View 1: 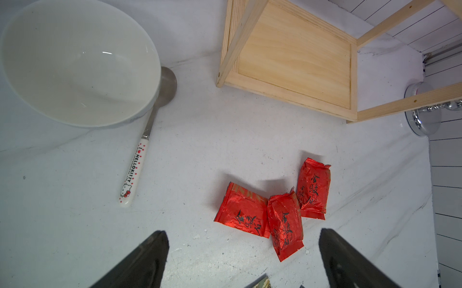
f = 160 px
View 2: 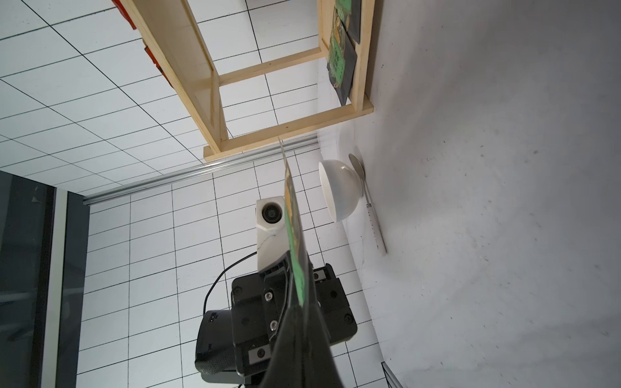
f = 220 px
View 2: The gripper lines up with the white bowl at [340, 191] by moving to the right.
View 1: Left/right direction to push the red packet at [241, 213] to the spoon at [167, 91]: left.
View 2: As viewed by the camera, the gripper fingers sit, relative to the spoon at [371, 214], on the left.
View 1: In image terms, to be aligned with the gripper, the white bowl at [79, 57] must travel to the right.
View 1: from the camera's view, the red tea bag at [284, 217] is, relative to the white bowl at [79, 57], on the right.
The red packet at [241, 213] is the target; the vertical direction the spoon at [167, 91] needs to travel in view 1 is down.
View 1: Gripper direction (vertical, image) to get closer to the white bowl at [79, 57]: up.
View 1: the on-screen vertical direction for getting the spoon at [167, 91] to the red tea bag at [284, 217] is down
